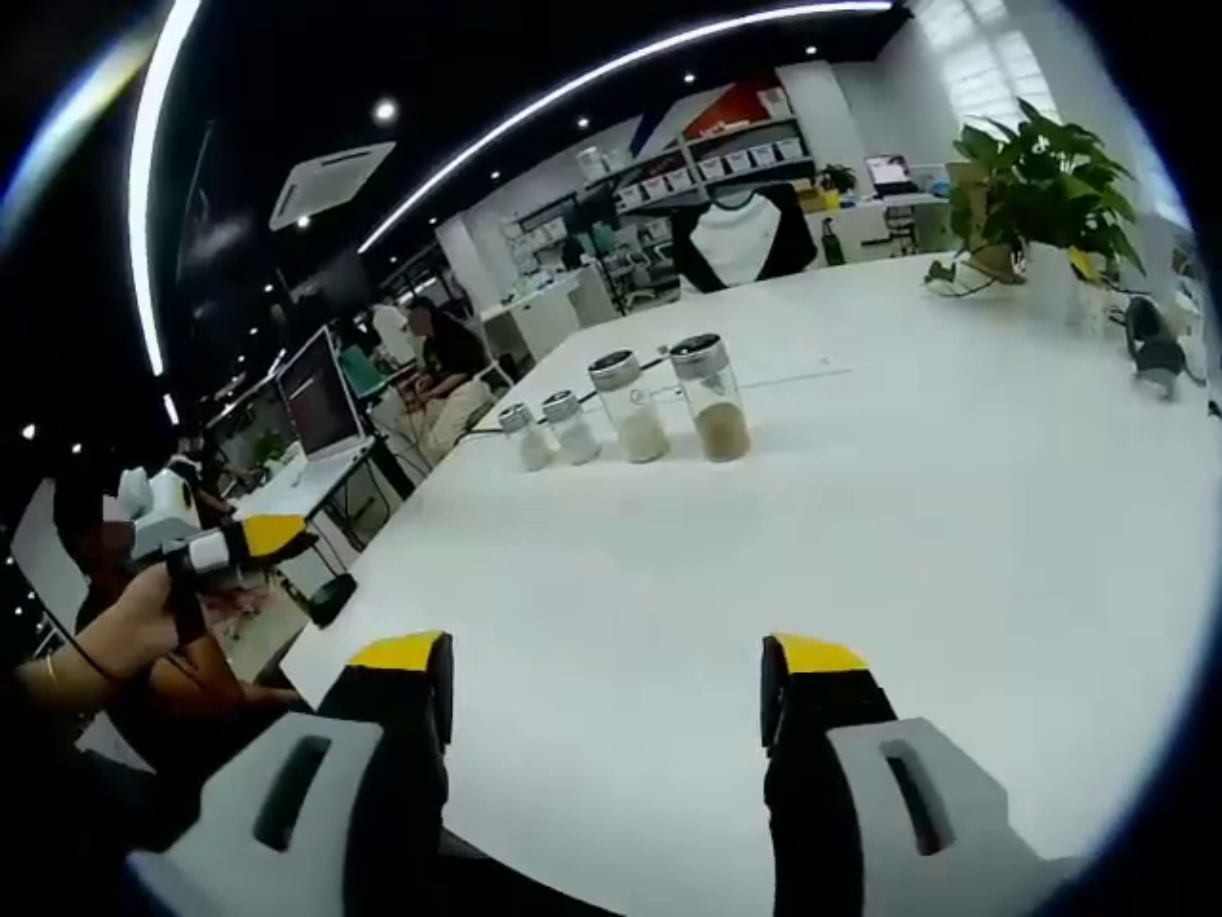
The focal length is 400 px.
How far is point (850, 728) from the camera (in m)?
0.054
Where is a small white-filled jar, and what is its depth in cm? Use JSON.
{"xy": [562, 409], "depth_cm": 49.1}
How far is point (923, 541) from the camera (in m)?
0.224
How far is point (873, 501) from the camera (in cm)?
27.7
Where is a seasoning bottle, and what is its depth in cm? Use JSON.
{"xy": [697, 358], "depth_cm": 35.8}
